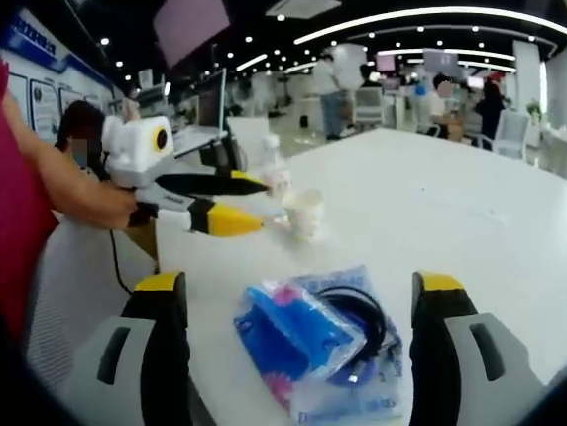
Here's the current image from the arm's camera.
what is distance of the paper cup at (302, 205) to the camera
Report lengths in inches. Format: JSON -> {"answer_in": 14.1}
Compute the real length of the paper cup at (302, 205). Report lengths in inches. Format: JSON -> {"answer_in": 3.4}
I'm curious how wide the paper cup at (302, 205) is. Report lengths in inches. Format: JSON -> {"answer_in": 2.4}
